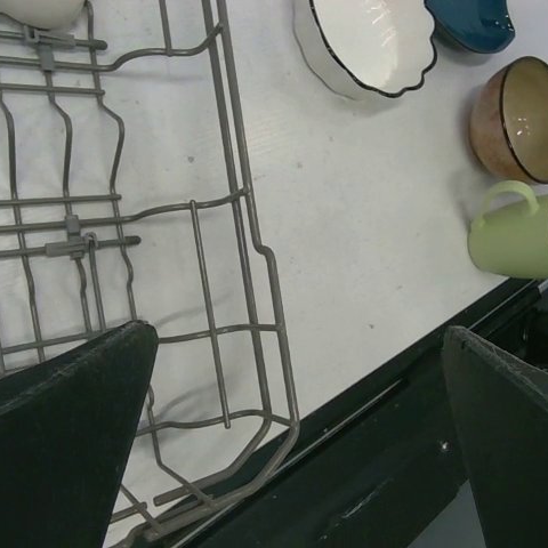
Sorting detections by x ascending, would the light green mug at pixel (532,239) come after or before an object sitting exactly at the image centre? Format: JSON -> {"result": "after"}
If you push the light green mug at pixel (532,239) sideways from its right side, as seen from the camera, does it move away from the gripper or toward the gripper? Format: JSON -> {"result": "toward the gripper"}
Imagine arms parked at each side of the frame. Which arm, right or left, would need to stretch more to reach the dish rack at pixel (65,240)? Format: JSON -> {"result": "right"}
